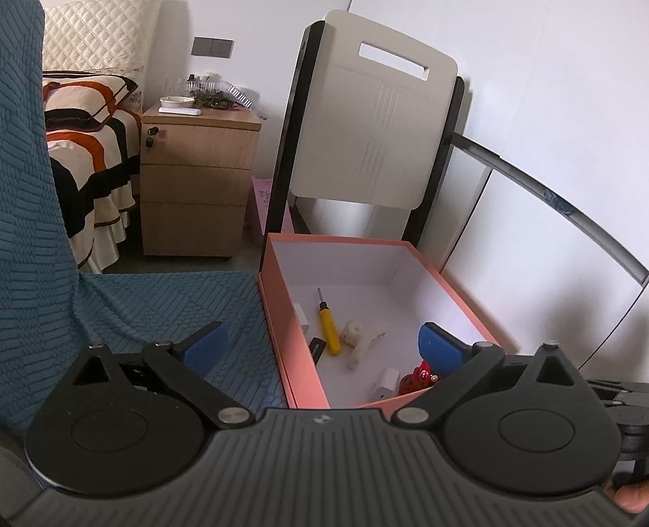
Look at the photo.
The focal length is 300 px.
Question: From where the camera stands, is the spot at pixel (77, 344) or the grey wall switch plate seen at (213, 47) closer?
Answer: spot at pixel (77, 344)

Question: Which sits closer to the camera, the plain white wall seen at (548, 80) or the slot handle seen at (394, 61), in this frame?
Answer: plain white wall

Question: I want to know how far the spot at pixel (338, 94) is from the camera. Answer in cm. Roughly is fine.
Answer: 45

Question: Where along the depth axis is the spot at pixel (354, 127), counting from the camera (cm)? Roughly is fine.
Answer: 49

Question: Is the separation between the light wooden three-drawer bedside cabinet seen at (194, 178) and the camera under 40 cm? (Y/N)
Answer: N

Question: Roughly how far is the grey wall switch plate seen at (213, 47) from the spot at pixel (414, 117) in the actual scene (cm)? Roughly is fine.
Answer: 105

